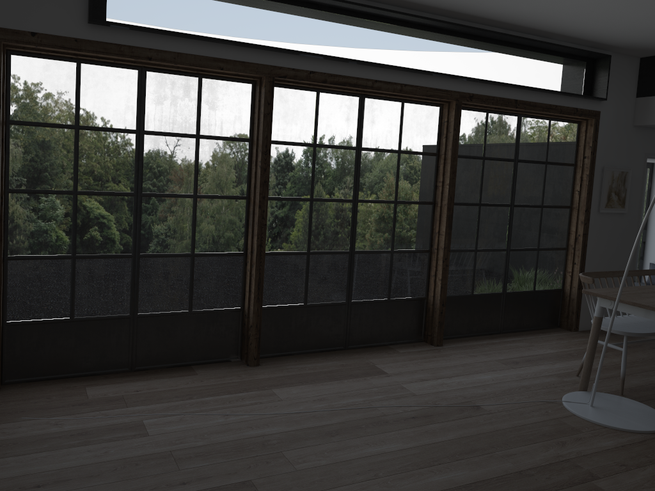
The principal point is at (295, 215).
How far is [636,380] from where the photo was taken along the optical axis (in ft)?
14.6

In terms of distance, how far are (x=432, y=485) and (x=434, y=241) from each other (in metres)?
2.59

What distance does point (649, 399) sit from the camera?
406cm

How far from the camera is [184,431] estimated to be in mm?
3185

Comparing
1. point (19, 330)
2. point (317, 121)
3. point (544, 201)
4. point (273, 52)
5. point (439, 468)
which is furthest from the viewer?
point (544, 201)

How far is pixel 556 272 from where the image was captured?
5.83m

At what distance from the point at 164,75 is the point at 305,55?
1.04 metres

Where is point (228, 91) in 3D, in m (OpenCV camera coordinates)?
(-0.49, -0.91, 4.15)

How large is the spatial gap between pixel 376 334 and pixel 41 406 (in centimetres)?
271

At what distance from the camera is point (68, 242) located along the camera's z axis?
3777 millimetres

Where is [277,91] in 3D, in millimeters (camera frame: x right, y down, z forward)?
(-132, -943, 4314)

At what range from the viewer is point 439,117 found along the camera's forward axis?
16.4 ft

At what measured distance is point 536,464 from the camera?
3034mm

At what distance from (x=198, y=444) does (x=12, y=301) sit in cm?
160

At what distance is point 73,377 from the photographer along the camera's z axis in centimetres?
387

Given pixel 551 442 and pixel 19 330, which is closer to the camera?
pixel 551 442

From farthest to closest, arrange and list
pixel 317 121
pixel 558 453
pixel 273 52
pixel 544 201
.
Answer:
1. pixel 544 201
2. pixel 317 121
3. pixel 273 52
4. pixel 558 453

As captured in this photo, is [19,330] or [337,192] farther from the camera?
[337,192]

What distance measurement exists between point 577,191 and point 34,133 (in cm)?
504

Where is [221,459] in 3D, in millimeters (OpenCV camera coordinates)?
(-372, 1258, 2903)

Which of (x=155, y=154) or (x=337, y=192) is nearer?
(x=155, y=154)

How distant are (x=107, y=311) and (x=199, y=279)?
68 centimetres

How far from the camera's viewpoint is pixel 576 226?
5.78 m
